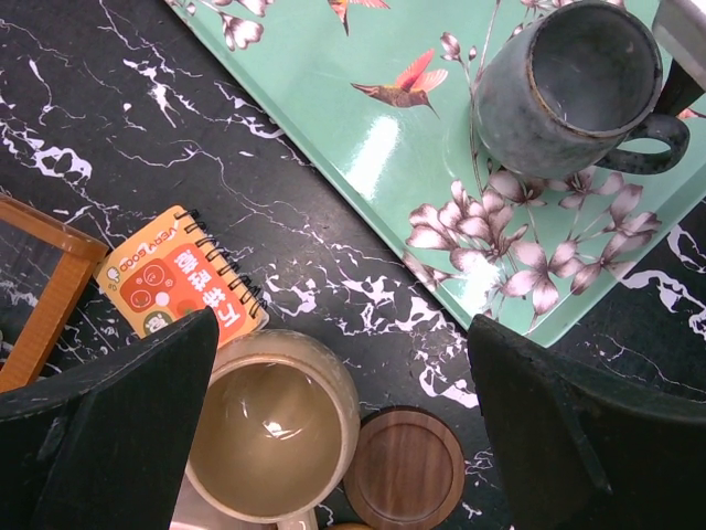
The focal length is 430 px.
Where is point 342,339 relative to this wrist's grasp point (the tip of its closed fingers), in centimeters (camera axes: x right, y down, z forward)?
(0.0, 3.3, 16.8)

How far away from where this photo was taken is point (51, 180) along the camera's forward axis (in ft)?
1.028

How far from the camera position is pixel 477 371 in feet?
0.448

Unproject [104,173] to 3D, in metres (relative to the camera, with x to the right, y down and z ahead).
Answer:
(-0.177, -0.069, 0.315)

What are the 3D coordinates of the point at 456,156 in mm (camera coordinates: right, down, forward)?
(83, -84, 324)

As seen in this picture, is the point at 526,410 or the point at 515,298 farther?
the point at 515,298

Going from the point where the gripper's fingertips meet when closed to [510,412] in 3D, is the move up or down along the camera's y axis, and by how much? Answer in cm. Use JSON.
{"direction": "down", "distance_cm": 1.8}

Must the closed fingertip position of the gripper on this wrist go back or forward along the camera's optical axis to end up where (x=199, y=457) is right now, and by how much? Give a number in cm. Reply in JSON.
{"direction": "forward", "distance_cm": 7.5}

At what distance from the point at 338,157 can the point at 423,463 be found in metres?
0.230

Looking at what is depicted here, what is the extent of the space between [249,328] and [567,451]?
9.73 inches

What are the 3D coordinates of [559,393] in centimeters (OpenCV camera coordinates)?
(4.2, 2.5, 8.4)

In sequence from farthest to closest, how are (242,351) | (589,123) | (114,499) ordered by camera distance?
(589,123), (242,351), (114,499)

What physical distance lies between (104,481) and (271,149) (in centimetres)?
27.3

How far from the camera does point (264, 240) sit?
0.319 meters

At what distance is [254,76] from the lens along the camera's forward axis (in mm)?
321

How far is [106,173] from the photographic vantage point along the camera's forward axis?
0.316 meters

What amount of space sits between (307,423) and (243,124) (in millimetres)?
221

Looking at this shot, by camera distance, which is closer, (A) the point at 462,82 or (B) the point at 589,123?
(B) the point at 589,123

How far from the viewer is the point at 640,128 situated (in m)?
0.255

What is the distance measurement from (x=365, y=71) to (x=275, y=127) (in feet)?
0.263

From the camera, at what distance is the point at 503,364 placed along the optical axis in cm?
11.4

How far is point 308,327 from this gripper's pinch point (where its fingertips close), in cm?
17.1

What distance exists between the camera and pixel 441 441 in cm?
31.0

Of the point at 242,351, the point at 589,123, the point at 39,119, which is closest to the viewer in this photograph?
the point at 242,351

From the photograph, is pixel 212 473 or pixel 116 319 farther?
pixel 116 319

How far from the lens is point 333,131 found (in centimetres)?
32.1

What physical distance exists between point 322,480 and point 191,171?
0.229 metres
